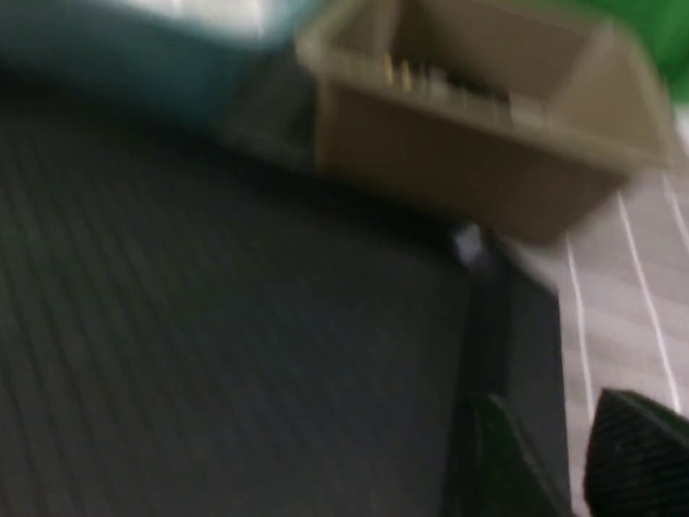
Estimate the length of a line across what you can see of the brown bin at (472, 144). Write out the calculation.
True size ≈ 22.0 cm
Edges: (316, 121), (674, 121)
Apparent size = 674 − 316 = 358 px
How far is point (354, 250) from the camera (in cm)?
37.1
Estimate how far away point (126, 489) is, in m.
0.225
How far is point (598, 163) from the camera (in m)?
0.339
